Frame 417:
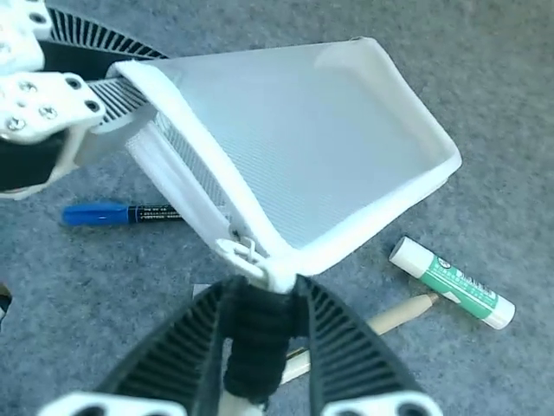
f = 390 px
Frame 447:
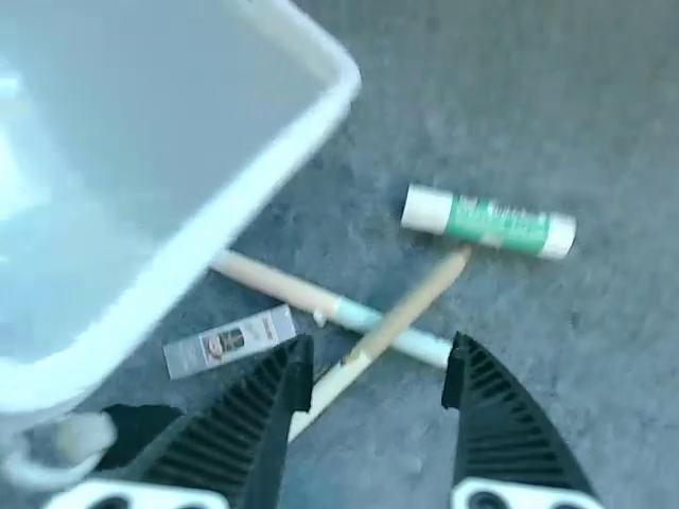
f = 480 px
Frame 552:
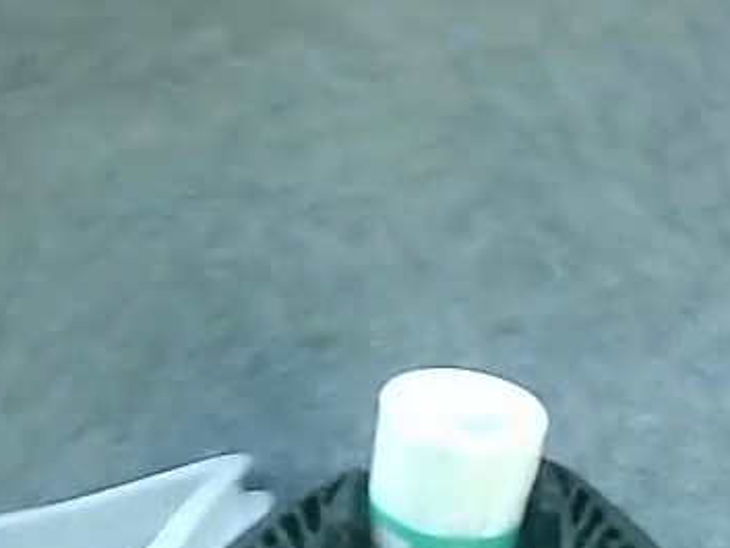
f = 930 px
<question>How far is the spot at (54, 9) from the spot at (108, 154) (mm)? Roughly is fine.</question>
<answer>83 mm</answer>
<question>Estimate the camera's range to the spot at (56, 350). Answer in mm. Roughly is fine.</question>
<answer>361 mm</answer>
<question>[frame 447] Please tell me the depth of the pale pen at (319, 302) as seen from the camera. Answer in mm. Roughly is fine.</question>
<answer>227 mm</answer>
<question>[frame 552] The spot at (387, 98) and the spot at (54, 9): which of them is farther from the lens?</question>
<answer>the spot at (54, 9)</answer>
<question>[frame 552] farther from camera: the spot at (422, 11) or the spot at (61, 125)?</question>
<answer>the spot at (61, 125)</answer>
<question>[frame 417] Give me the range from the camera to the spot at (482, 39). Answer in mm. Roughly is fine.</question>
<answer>343 mm</answer>
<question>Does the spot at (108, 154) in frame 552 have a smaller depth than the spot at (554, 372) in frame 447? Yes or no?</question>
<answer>no</answer>
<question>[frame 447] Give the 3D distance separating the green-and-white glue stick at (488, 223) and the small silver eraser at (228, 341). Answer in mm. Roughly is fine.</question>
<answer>134 mm</answer>
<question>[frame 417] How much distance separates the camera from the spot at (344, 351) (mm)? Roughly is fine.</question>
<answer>90 mm</answer>
